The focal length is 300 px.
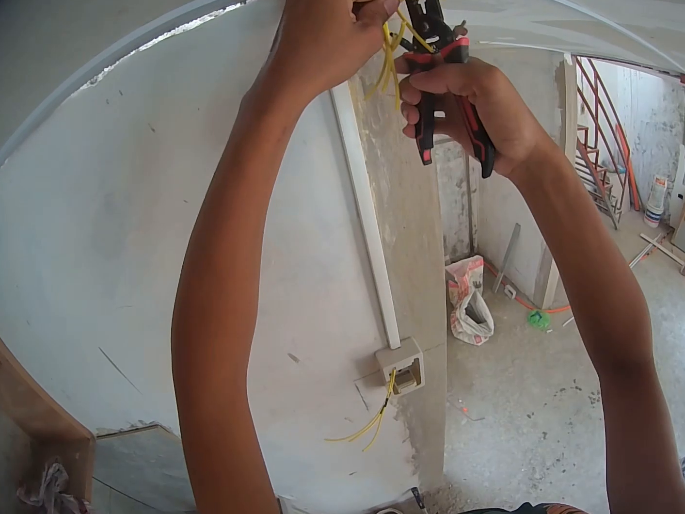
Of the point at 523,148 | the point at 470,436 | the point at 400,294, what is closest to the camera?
the point at 523,148

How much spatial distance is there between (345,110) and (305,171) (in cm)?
8.2

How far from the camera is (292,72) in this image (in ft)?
0.506

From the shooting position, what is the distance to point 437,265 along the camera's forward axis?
45.6 cm

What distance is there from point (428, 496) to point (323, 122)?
1.970 metres

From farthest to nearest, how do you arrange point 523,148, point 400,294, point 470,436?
point 470,436 > point 400,294 > point 523,148

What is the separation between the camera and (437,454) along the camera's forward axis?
3.090 ft

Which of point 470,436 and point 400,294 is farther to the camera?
point 470,436

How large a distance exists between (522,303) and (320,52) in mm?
2783

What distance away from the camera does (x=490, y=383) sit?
5.864 ft

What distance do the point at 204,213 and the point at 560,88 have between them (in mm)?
2108

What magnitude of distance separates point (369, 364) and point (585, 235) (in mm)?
437

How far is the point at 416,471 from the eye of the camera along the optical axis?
1029 millimetres

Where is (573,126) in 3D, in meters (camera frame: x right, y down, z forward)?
(1.432, -0.862, 1.336)

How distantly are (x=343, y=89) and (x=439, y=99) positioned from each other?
115 millimetres

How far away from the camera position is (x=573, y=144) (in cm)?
139.5

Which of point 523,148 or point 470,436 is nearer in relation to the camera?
point 523,148

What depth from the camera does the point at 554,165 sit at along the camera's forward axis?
0.163m

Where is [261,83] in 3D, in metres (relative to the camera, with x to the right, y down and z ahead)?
(-0.054, -0.110, 0.163)

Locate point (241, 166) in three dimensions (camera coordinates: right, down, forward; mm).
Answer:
(-63, -56, 171)

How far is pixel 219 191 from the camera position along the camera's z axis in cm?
18.0

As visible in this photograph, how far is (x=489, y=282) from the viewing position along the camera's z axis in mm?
2616
